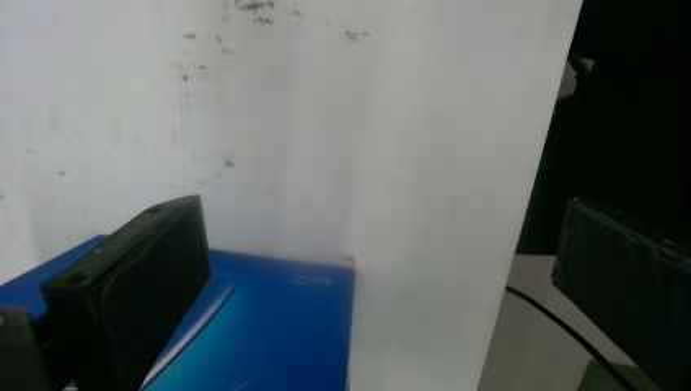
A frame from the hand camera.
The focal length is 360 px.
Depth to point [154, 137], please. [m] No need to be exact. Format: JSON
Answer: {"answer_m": 0.30}
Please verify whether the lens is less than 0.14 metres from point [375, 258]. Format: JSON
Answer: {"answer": false}
